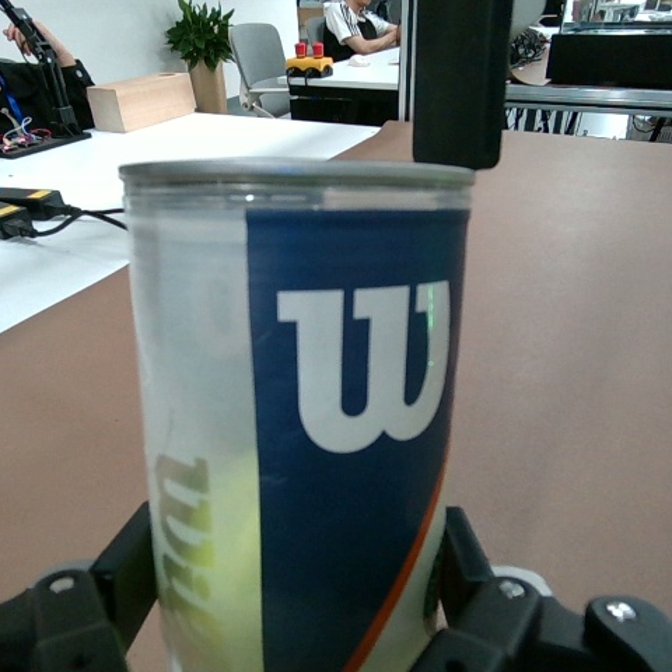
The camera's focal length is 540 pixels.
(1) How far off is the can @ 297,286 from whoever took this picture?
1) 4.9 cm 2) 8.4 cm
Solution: 2
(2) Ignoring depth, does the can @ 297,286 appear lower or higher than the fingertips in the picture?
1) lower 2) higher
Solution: 2
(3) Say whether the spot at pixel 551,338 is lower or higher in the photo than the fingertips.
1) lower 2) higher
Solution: 2
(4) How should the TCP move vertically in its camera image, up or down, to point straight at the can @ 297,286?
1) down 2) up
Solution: 2
